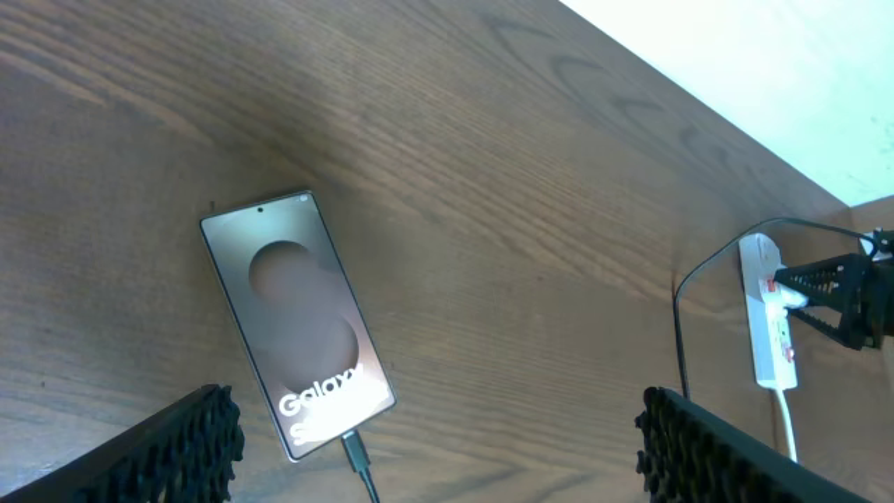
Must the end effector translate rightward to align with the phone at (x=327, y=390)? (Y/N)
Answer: N
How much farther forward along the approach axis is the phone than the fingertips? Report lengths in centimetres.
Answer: about 15.5 centimeters
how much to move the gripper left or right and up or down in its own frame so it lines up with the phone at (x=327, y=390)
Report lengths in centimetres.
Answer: 8.0 centimeters to the left / 13.9 centimeters down
